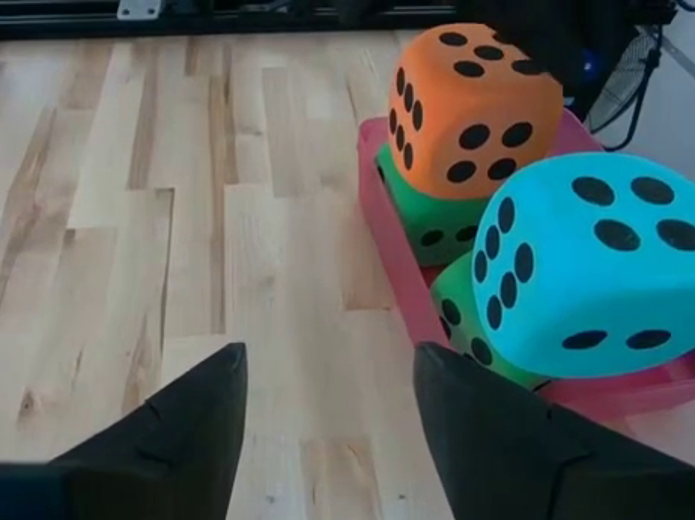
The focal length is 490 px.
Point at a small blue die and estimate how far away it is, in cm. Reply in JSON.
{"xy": [608, 260], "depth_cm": 18.3}
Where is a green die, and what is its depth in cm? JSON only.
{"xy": [452, 287], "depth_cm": 28.5}
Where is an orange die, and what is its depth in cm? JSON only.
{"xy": [474, 98], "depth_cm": 25.5}
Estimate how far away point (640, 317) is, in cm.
19.2
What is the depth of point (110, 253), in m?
0.387
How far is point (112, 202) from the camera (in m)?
0.422
